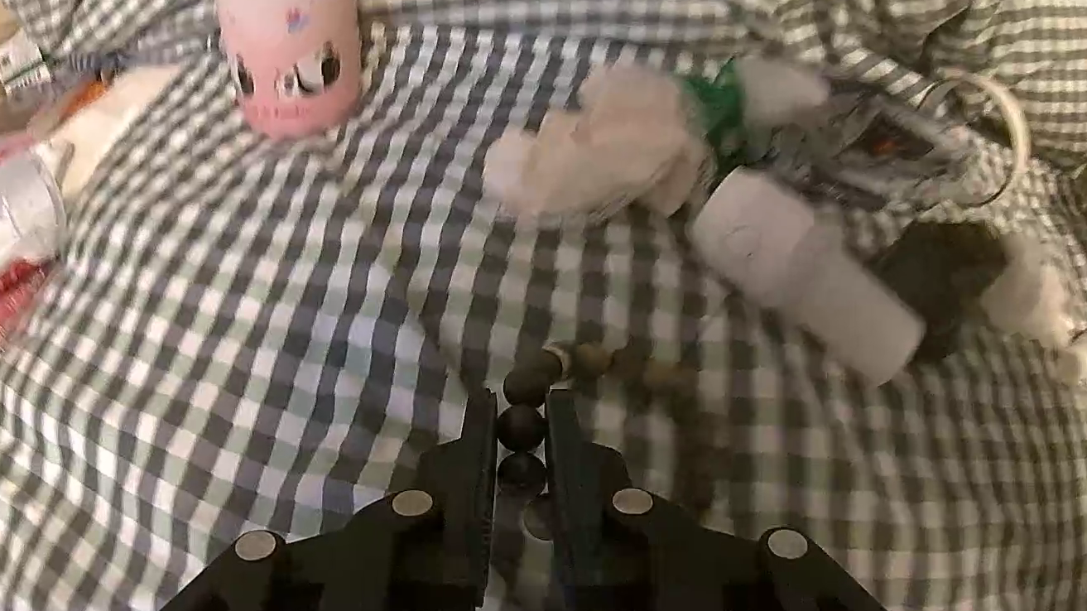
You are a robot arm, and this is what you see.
The white soft toy is the target. Which way does the white bottle have to move in the image to reach it, right or left?
=> left
Is the width of the white soft toy shorter than 4 cm? Return a boolean.
=> false
With respect to the picture, does the white soft toy head down or up to reach the white bottle?
=> down
